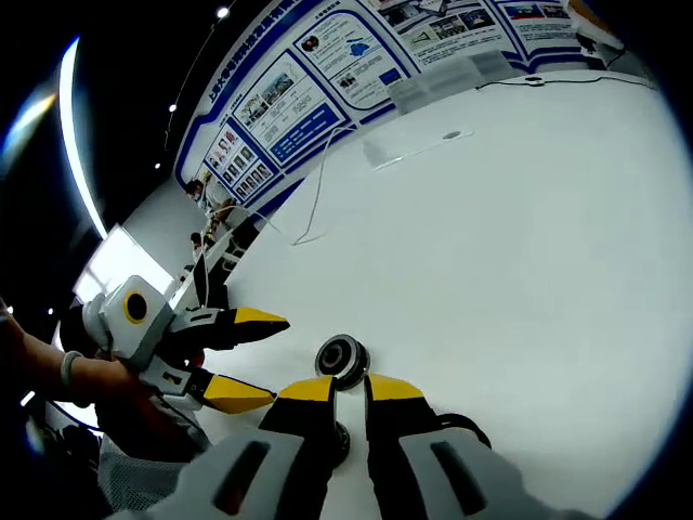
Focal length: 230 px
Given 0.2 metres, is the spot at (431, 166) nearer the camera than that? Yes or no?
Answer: No
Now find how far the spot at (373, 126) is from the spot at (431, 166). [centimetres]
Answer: 202.6
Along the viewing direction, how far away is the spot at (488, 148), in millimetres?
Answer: 262
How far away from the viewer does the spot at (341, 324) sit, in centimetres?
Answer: 21.5
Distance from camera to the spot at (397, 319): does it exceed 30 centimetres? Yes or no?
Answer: No
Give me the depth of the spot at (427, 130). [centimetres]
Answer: 48.1
